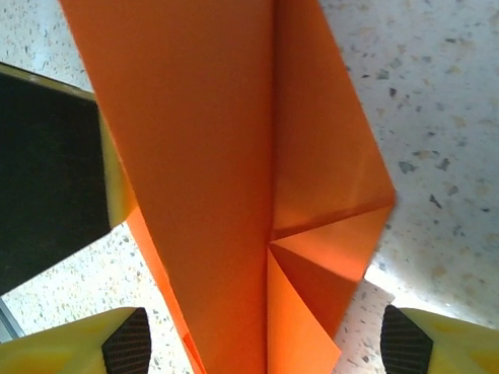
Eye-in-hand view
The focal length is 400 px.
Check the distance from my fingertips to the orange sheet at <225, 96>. Estimated at 58 mm.
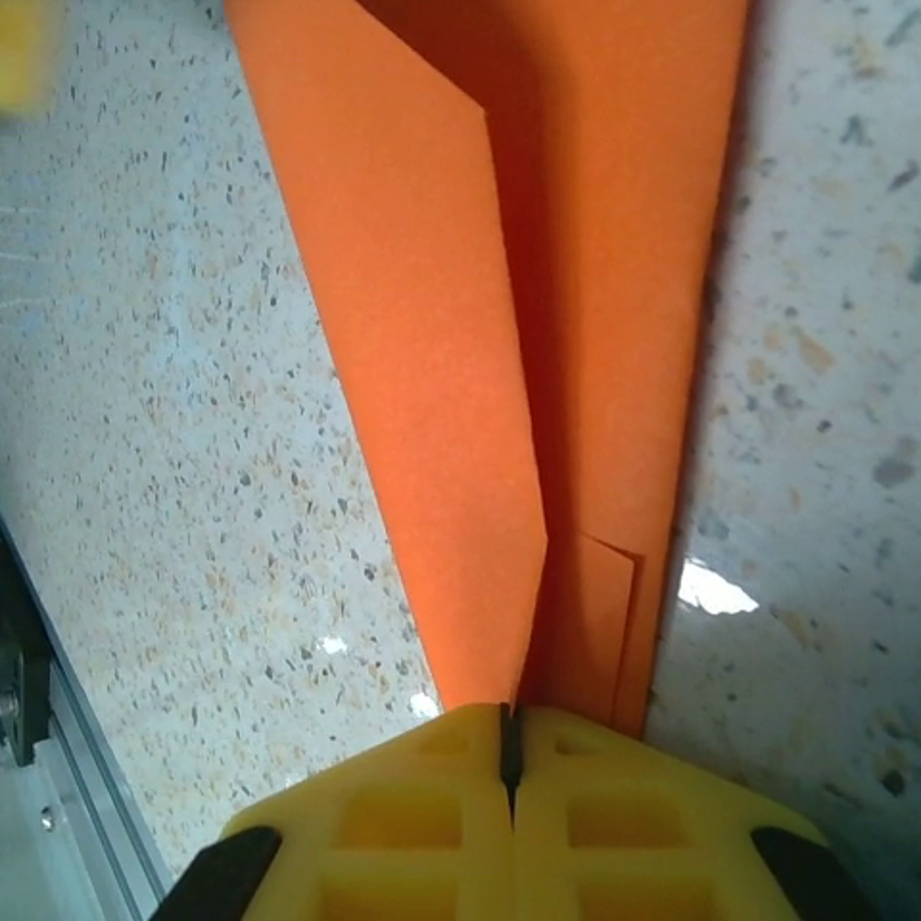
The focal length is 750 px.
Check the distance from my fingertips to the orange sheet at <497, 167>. Estimated at 69 mm.
